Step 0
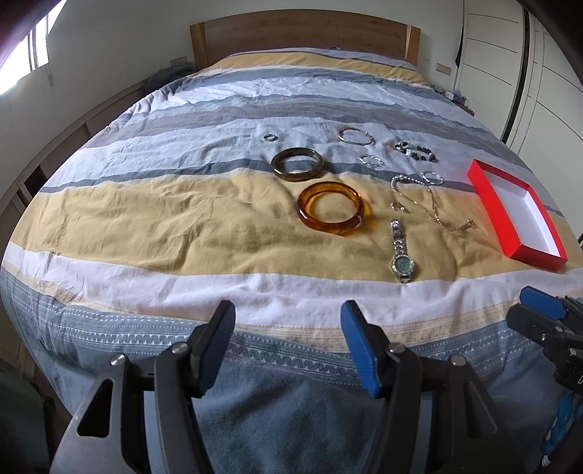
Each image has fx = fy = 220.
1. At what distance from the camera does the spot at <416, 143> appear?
about 37.7 centimeters
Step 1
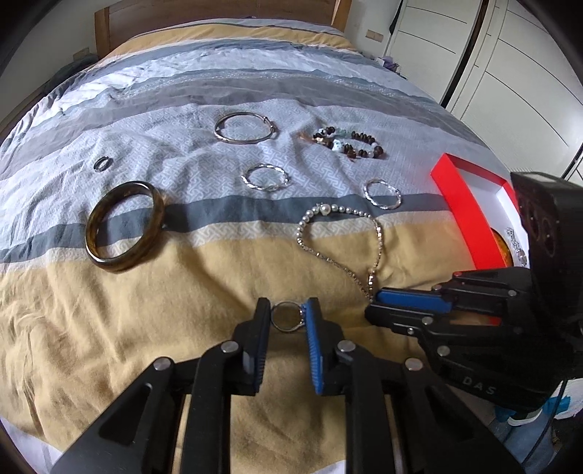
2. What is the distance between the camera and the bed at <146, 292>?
about 11.2 centimeters
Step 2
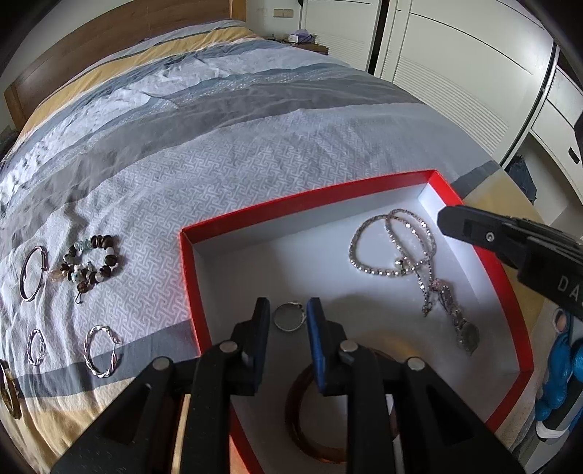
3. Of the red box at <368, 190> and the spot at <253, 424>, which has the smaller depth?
the spot at <253, 424>
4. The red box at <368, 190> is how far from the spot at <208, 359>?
about 14.3 centimeters
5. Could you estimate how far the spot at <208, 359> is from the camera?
about 7.0 centimeters
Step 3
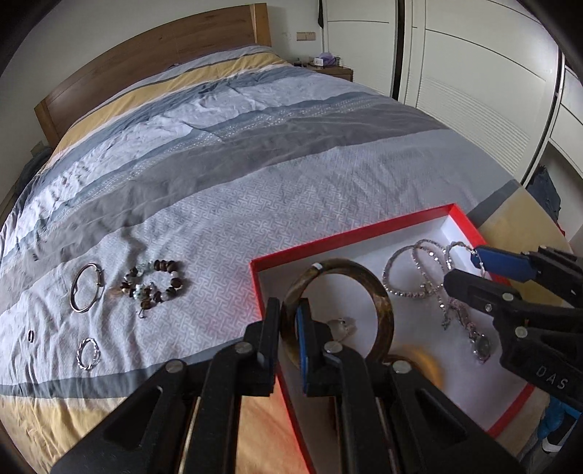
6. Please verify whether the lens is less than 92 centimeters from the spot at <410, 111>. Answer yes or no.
yes
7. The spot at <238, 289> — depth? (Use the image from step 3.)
about 18.2 centimeters
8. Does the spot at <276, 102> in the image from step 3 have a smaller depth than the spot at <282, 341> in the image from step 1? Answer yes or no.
no
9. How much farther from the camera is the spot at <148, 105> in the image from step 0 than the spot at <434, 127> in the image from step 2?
39.2 centimeters
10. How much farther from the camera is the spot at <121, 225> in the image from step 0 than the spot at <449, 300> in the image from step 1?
12.8 centimeters
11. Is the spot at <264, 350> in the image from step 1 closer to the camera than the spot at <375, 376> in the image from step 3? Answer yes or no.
no
